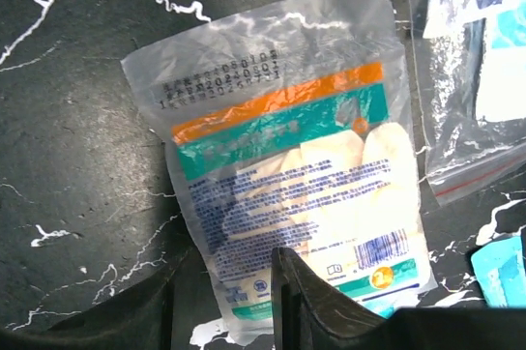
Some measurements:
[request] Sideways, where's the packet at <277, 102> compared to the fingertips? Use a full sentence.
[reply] To line the gripper up with the packet at <277, 102>, it needs to move 17mm to the right.
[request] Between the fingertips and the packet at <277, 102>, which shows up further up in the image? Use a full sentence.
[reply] In the image, the packet at <277, 102> appears further up.
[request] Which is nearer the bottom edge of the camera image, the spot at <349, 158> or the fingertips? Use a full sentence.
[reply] The fingertips are closer to the bottom edge than the spot at <349, 158>.
